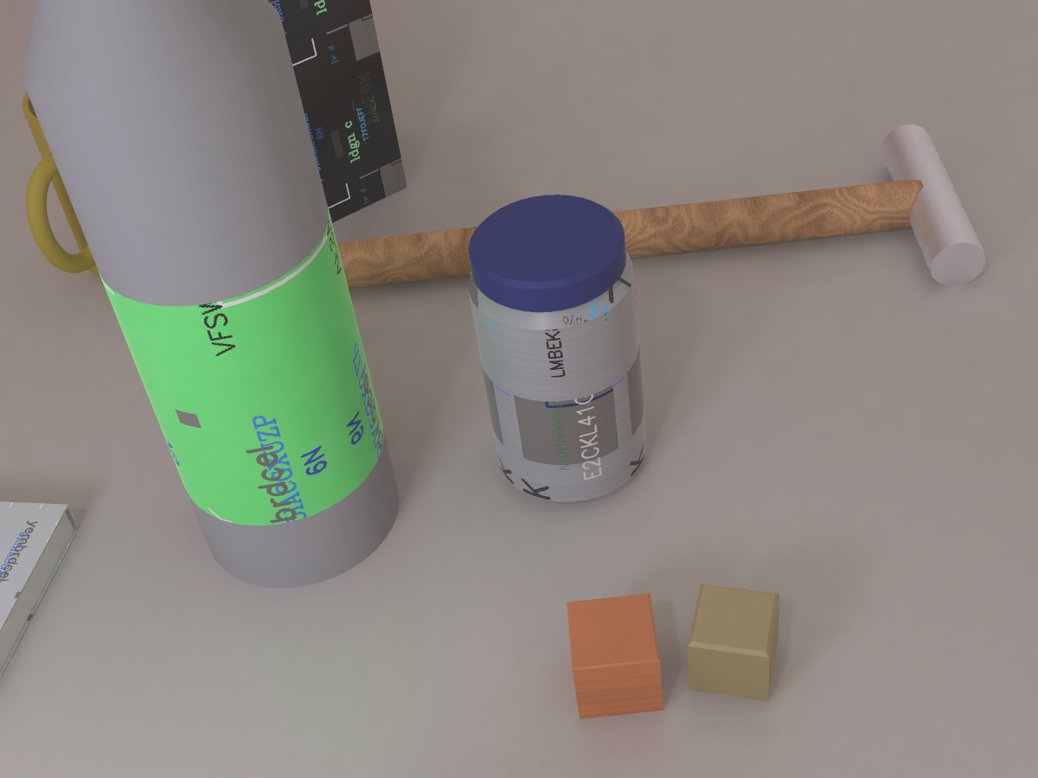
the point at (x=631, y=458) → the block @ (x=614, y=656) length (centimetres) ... 11.7
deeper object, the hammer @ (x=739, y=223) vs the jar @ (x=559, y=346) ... hammer
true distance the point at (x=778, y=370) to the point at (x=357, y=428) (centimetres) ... 21.3
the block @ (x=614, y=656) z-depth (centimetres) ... 50.1
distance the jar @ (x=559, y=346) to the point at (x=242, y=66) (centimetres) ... 16.6
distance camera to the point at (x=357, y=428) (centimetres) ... 55.7
